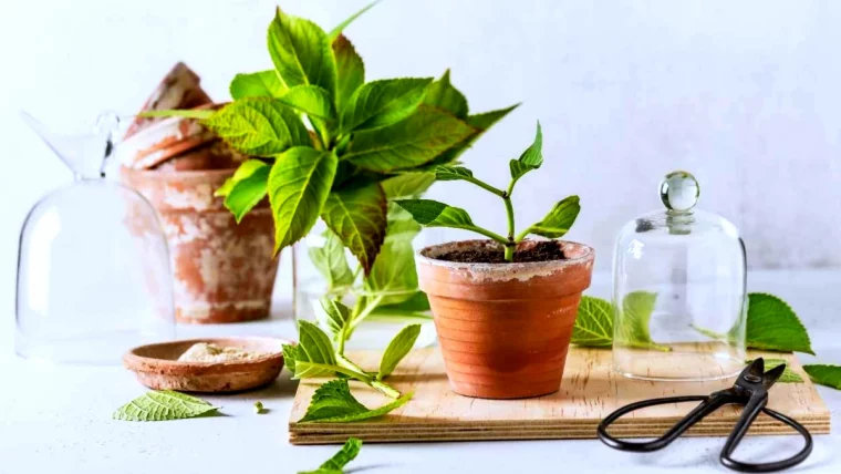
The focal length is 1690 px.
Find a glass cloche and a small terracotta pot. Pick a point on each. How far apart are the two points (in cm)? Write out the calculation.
Glass cloche: pixel (91, 261), depth ≈ 140.0 cm
Small terracotta pot: pixel (504, 318), depth ≈ 110.7 cm
Gap in the image plane ≈ 33.0 cm
Depth gap = 140.0 − 110.7 = 29.3 cm
Straight-line distance = √(gap in the image plane² + depth gap²) = √(33.0² + 29.3²) = 44.1 cm
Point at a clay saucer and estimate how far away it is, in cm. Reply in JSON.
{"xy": [205, 373], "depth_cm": 117.8}
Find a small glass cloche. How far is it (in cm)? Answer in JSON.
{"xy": [679, 291], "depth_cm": 124.7}
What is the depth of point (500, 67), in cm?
180.4
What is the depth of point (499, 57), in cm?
180.1
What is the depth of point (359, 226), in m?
1.25
